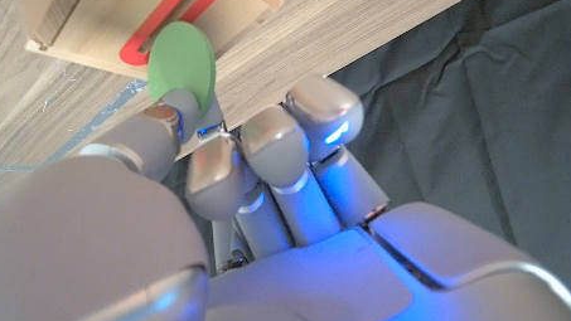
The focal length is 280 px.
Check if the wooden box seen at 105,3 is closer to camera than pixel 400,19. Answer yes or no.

Yes.

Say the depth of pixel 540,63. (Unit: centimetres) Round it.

42 centimetres.

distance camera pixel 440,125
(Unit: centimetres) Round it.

44 centimetres.

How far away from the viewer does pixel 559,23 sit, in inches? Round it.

17 inches.

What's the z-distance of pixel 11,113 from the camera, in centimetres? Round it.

25 centimetres.

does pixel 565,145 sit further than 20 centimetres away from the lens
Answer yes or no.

Yes.

